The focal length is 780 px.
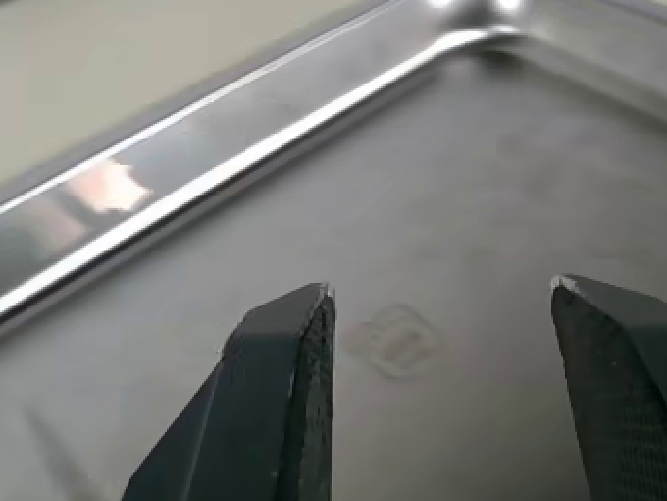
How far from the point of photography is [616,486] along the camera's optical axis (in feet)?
0.26

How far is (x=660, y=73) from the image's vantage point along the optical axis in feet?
0.80

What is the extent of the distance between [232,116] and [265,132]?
1.4 centimetres

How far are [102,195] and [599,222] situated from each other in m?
0.15

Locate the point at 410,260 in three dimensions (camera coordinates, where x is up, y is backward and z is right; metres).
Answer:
(-0.003, -0.226, 0.023)

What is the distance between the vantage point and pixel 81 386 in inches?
8.27

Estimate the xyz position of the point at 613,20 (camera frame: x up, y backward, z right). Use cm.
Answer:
(7.7, -25.3, 9.4)

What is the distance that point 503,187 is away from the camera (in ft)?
0.79

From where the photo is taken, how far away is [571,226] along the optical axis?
0.22 m

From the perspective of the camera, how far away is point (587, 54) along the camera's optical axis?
0.27m

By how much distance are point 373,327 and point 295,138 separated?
0.08 metres

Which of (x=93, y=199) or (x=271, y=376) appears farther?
(x=93, y=199)

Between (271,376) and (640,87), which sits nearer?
(271,376)

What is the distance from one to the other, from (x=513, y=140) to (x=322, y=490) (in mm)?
199

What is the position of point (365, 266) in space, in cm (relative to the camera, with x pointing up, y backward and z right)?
(-0.4, -22.7, 1.0)

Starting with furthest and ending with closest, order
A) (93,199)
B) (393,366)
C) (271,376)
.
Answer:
1. (93,199)
2. (393,366)
3. (271,376)

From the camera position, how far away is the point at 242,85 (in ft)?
0.81

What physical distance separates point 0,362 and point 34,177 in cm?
5.2

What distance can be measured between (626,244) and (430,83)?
105mm

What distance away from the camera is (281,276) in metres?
0.23

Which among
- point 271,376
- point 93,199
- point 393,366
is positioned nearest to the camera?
point 271,376

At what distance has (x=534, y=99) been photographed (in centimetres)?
26.9

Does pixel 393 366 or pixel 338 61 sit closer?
pixel 393 366
